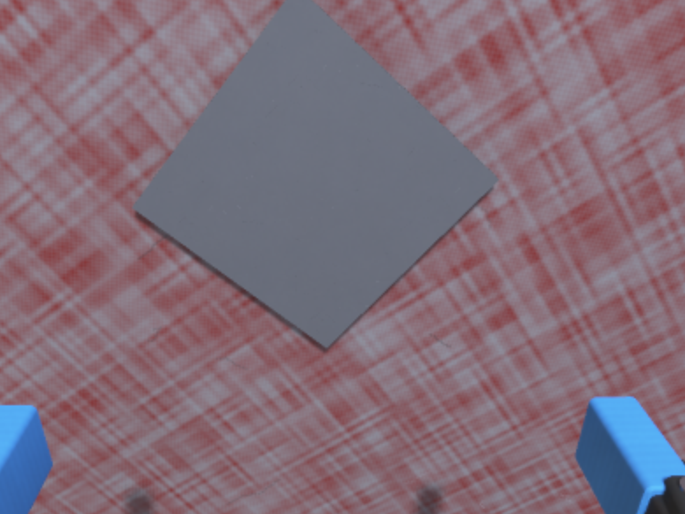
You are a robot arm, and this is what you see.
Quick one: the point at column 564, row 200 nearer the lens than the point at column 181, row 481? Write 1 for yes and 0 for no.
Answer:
1
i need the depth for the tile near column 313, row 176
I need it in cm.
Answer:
19.6
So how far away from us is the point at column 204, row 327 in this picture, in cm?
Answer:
22.1
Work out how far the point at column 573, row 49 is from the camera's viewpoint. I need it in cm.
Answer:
18.9
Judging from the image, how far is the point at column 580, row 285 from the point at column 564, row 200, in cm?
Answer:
3.2
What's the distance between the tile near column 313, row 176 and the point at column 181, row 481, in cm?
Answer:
14.2
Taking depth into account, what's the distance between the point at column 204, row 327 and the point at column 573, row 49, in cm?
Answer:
14.5
